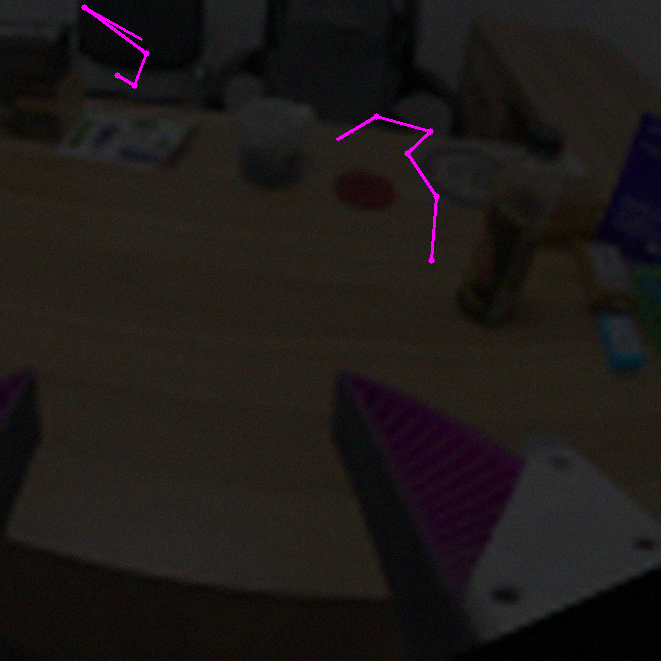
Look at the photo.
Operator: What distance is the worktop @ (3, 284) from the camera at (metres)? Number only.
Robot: 0.612
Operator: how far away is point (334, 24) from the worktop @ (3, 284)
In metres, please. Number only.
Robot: 1.113
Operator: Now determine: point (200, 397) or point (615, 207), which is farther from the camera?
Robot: point (615, 207)
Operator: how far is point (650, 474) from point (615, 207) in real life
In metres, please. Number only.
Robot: 0.397
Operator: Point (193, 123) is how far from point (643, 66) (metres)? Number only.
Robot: 1.276
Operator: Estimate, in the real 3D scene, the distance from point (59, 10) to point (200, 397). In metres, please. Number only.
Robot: 1.866
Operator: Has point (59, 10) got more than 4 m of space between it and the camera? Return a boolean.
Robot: false
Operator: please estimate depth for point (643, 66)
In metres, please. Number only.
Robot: 1.429
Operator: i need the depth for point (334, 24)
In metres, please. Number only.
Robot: 1.383
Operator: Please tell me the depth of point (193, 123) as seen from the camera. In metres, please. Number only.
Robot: 0.897
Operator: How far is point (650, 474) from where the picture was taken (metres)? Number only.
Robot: 0.567
